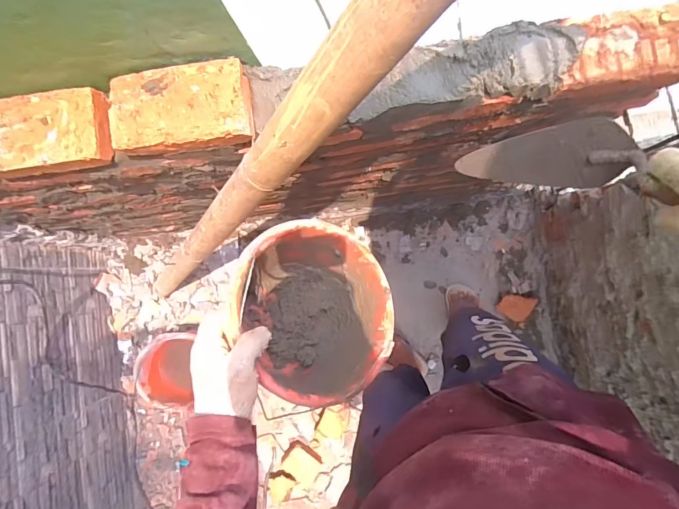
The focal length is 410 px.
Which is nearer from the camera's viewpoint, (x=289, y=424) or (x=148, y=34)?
(x=148, y=34)

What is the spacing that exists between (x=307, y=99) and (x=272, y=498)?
1.295 meters

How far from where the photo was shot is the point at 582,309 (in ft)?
3.207

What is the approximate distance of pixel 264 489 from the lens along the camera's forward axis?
1272 mm

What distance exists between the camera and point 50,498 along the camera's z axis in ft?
3.367

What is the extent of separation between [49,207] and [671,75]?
108.9 centimetres

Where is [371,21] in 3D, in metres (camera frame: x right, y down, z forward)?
(0.021, -0.154, 0.269)

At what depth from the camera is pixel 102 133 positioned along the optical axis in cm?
58.6

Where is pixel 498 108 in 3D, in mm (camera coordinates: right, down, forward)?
(232, -213, 595)

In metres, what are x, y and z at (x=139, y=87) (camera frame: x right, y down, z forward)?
(-0.274, -0.228, 0.557)

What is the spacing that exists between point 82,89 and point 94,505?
1.167 meters

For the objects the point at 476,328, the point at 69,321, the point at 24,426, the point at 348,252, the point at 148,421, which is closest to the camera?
the point at 348,252

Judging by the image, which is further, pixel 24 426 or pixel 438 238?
pixel 438 238

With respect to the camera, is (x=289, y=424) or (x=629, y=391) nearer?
(x=629, y=391)

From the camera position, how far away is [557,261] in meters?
1.093

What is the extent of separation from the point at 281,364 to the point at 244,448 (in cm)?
22.1

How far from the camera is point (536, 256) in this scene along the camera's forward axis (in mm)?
1222

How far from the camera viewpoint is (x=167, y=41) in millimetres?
511

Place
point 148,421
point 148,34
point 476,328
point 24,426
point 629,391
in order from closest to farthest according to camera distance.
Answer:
point 148,34
point 476,328
point 629,391
point 24,426
point 148,421

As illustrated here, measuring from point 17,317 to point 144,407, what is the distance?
521 mm

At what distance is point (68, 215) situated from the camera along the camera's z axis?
35.44 inches

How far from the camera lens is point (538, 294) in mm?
1215

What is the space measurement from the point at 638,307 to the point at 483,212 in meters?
0.555
